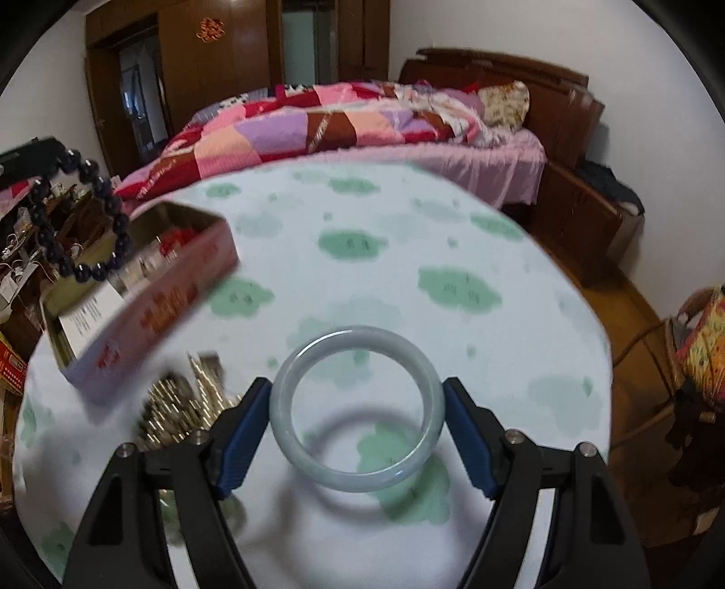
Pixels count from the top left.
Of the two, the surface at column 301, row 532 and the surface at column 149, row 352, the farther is the surface at column 149, row 352.
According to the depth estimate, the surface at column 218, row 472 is 6.2 cm from the camera.
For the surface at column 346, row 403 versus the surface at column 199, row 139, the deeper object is the surface at column 199, row 139.
